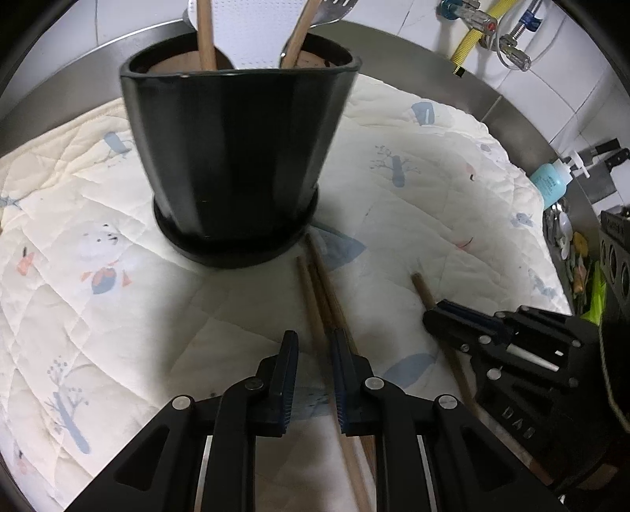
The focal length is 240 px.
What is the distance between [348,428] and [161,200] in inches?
4.80

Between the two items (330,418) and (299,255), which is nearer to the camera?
(330,418)

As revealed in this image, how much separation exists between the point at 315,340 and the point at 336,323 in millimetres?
16

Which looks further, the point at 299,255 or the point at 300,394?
the point at 299,255

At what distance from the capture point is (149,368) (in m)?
0.10

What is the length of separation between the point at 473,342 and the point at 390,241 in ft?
0.31

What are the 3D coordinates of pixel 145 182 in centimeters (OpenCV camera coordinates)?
(-13.1, -7.0, 14.4)

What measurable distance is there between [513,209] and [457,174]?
0.380ft

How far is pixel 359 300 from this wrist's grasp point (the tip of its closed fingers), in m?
0.04

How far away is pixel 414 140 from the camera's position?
24.2 cm

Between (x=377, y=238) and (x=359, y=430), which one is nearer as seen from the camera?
(x=359, y=430)

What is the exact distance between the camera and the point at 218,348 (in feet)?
0.39

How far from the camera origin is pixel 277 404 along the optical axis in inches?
2.84

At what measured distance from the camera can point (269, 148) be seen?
0.240ft

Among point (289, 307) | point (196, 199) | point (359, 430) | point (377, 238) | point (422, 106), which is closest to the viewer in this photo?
point (359, 430)

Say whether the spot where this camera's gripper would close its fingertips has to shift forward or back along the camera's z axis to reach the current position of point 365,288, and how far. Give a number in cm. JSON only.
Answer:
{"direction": "forward", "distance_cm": 2.2}

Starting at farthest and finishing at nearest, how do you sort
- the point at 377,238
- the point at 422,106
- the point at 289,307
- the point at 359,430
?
the point at 422,106 → the point at 377,238 → the point at 289,307 → the point at 359,430

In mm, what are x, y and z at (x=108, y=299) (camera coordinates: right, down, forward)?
(-126, 16, 108)

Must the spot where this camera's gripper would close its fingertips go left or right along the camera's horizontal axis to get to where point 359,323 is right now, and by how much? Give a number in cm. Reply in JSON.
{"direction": "right", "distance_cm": 2.7}

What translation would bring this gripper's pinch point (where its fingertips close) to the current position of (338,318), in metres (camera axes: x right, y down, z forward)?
(0.014, -0.009, 0.007)

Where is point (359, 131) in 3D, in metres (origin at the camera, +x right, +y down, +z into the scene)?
(0.047, -0.150, 0.222)

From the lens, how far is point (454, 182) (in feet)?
0.76

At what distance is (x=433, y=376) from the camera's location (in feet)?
0.45

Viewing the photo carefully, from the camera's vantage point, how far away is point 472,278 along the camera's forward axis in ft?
0.59

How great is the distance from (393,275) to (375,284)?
0.67 inches

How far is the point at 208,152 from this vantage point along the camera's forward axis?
0.07 m

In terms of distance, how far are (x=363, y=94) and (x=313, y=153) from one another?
7.98 inches
